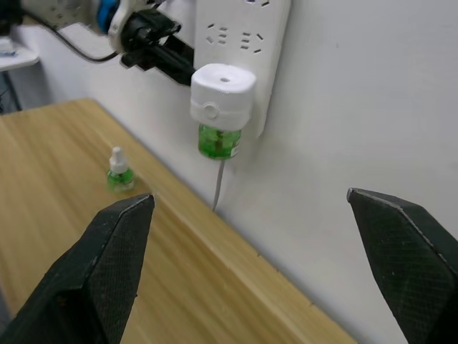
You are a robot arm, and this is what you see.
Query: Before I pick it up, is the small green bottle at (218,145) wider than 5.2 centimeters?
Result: nope
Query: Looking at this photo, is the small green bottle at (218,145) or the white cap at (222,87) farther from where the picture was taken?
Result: the small green bottle
